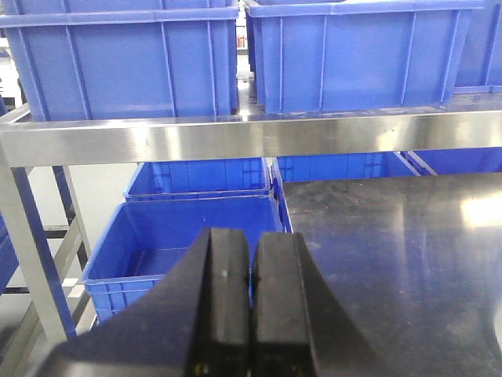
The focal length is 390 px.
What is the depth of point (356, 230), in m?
0.490
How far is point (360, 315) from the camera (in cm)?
36.7
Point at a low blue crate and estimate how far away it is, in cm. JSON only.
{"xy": [147, 236], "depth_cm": 108.6}
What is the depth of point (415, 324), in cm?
35.4
